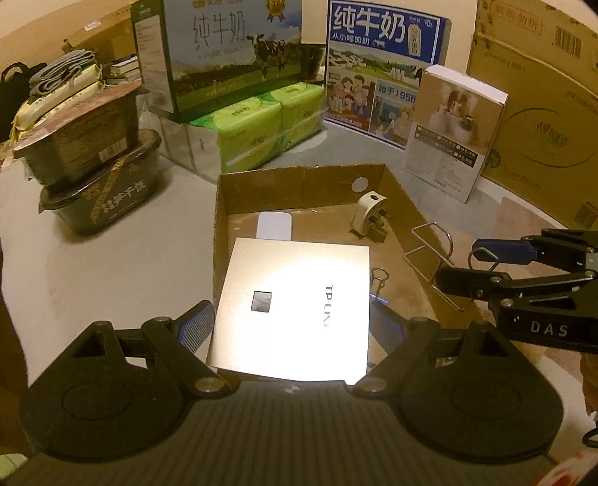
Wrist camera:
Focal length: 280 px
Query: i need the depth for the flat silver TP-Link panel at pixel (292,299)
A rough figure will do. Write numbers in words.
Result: six inches
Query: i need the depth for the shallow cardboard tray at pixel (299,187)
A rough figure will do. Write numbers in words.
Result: fourteen inches
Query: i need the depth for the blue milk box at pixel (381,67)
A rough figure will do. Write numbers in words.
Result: seventeen inches
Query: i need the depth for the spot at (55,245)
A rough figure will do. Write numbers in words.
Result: twelve inches
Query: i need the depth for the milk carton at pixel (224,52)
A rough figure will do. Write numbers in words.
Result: thirteen inches
